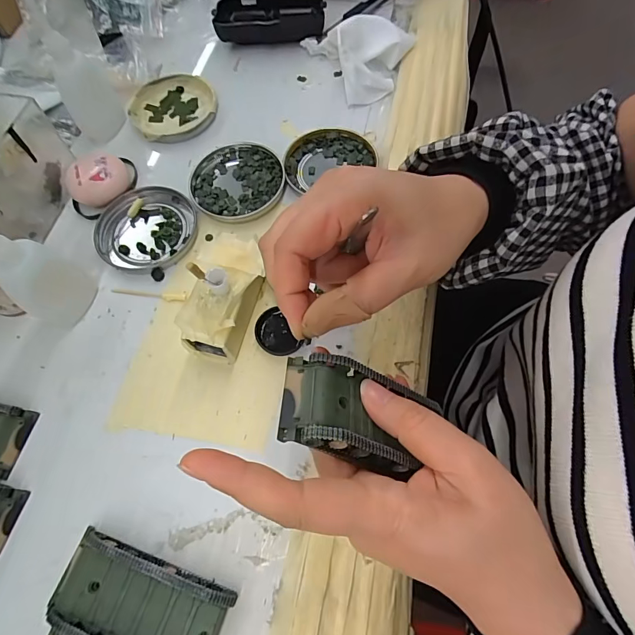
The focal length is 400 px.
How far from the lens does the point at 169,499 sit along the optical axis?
244 mm

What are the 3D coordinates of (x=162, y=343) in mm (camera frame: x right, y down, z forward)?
(-112, 18, 285)

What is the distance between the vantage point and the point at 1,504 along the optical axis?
0.779ft

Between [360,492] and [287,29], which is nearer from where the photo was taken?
[360,492]

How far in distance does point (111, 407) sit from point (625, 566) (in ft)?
0.931

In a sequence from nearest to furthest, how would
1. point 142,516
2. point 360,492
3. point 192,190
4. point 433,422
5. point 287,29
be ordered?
point 360,492
point 433,422
point 142,516
point 192,190
point 287,29

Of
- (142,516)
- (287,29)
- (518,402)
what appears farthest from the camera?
(287,29)

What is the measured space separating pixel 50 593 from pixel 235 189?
301mm

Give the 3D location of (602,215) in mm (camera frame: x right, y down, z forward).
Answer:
(208, -74, 289)

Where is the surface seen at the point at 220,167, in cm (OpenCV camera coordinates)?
(-8.5, -13.2, 34.9)

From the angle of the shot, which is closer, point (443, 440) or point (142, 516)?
point (443, 440)

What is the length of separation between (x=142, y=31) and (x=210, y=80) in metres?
0.099

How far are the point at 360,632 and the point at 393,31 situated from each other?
482 mm

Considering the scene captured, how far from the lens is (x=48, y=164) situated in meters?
0.317

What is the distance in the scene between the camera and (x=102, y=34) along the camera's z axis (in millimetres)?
408

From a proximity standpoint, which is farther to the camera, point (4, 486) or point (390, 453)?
point (4, 486)

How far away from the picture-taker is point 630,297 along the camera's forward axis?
0.590ft

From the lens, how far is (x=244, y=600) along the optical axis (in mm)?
223

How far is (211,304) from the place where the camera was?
0.849 feet

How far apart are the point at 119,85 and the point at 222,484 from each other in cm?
39.7

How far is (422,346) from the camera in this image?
0.915 feet

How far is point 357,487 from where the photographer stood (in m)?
0.157

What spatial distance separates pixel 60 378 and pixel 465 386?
13.93 inches
